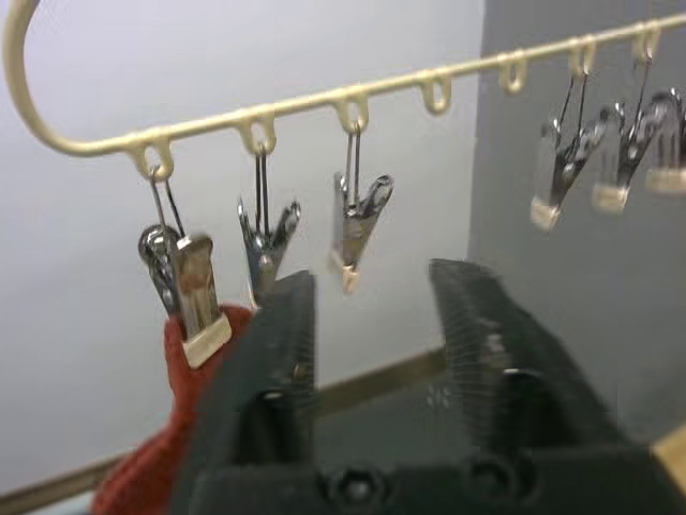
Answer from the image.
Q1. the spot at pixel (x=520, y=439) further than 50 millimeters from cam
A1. Yes.

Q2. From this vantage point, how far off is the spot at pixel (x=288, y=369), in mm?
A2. 71 millimeters.

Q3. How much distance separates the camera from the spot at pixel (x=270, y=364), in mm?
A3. 72 millimeters.

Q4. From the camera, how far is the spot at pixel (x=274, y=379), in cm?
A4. 7.0 centimeters.

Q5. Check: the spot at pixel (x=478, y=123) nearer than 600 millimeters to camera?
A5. No.

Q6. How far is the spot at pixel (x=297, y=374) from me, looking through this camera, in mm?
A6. 72 millimeters.

